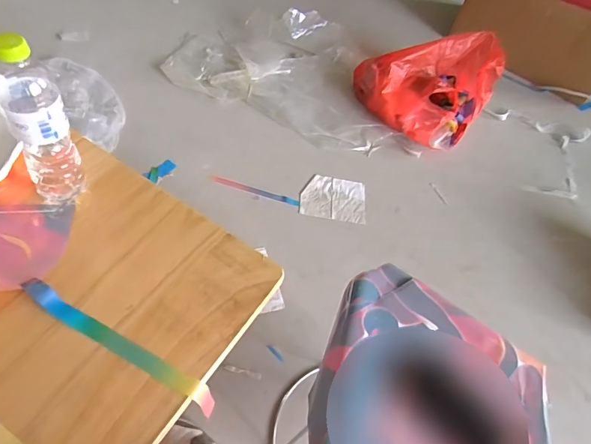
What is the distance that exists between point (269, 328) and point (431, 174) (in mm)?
750

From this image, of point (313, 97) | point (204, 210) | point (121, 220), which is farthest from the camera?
point (313, 97)

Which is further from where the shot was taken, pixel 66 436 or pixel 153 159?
pixel 153 159

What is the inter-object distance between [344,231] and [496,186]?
1.935 ft

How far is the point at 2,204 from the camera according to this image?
0.540 metres

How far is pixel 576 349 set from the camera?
106.2 centimetres

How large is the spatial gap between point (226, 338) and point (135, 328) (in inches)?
4.07

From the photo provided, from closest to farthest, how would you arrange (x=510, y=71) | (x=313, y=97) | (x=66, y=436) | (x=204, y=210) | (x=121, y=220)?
(x=66, y=436)
(x=121, y=220)
(x=204, y=210)
(x=313, y=97)
(x=510, y=71)

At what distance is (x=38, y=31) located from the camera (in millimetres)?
1449

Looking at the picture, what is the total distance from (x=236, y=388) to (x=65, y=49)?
4.174ft

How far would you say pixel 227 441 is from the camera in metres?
0.879

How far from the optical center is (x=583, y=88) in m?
1.861

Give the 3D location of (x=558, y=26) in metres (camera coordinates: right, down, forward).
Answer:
(1.053, -0.785, 1.811)

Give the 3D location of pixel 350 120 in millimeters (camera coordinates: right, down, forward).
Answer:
(186, -350, 1499)

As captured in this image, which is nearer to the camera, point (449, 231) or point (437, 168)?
point (449, 231)

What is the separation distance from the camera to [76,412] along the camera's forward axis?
1.365ft

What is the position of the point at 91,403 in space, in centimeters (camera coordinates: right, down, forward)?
(-20.8, 18.4, 42.4)

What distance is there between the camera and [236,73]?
4.926ft

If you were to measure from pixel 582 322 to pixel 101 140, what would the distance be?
1376mm

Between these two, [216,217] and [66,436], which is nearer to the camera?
[66,436]

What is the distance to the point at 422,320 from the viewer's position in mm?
668

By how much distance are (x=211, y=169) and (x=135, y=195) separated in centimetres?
68.9

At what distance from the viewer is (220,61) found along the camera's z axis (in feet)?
5.057
